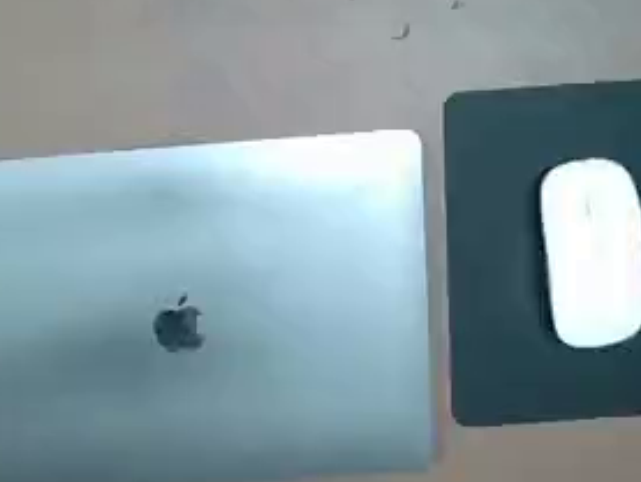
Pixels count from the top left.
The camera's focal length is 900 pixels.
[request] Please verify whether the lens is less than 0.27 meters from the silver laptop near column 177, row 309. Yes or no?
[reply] no
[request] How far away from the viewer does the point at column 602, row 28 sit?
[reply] Around 0.540 meters.
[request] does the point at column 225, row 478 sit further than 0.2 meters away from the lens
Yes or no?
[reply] yes
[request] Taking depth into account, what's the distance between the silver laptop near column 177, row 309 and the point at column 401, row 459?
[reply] roughly 0.172 meters
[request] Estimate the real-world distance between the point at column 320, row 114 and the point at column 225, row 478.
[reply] It's about 0.236 meters.
